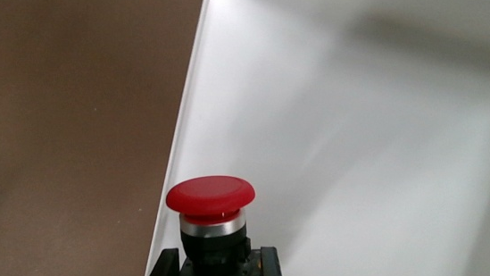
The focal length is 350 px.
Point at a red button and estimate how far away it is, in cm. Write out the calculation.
Pixel: (210, 200)
Edges: (166, 200), (252, 200)
Size in the image = 252 - 166 = 86 px
True size ~ 3.6 cm
Depth = focal length * true size / size in the image = 350 * 3.6 / 86 = 14.7 cm
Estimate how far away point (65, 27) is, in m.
0.33
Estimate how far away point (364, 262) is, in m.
0.26
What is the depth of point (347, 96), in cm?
24.0
